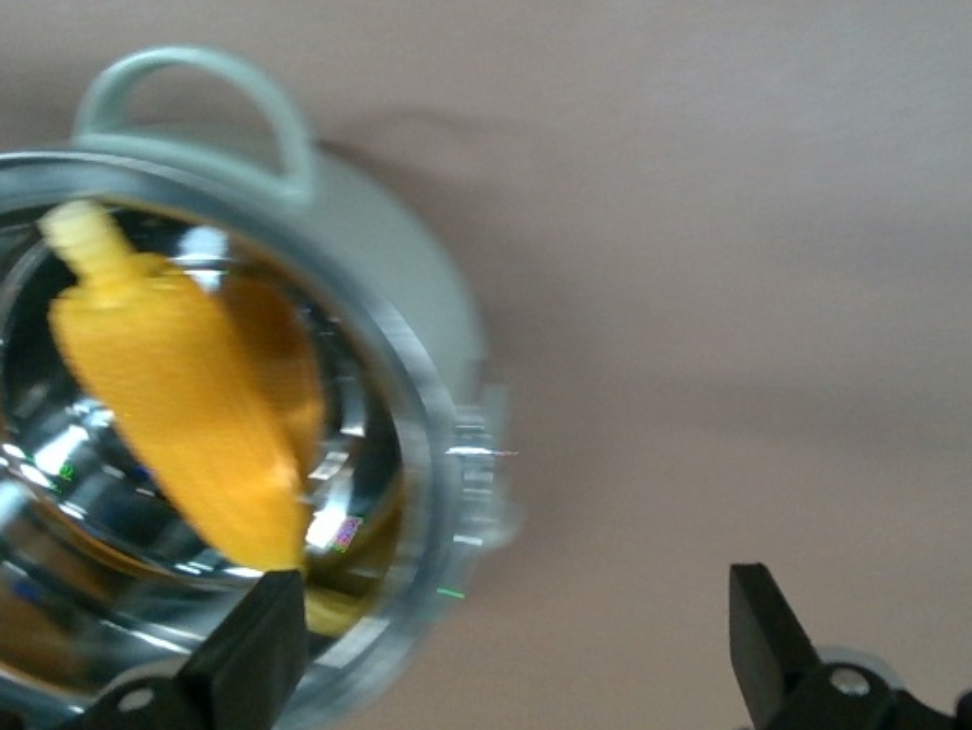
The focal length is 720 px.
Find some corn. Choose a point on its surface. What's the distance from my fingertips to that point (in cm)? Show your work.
Where the fingertips would meet: pixel (520, 575), depth ≈ 16.4 cm
Corn: pixel (146, 342), depth ≈ 26.5 cm
Forward = object depth - fingertip depth = 26.5 - 16.4 = 10.1 cm
Right of the fingertips ≈ -14.5 cm
Down from the fingertips ≈ -4.9 cm
Distance = √(forward² + right² + down²) = √(10.1² + (-14.5)² + (-4.9)²) = 18.3 cm
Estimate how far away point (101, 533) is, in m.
0.342
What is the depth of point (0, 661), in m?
0.301
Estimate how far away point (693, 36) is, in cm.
34.3
